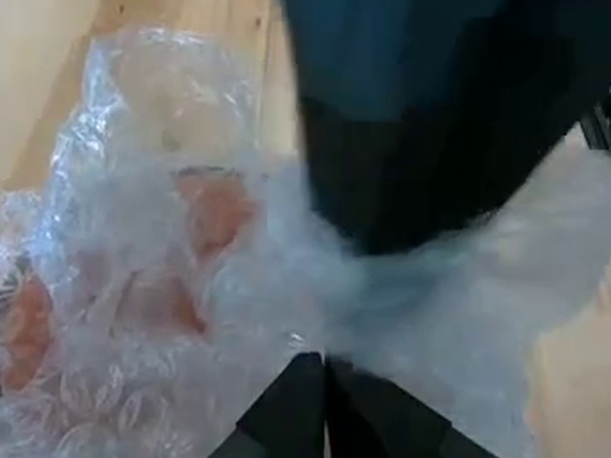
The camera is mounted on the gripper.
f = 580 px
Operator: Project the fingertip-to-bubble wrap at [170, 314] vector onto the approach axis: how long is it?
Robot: 1.6 cm
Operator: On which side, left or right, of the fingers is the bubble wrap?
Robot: left
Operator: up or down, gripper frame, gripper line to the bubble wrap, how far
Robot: up 0.6 cm
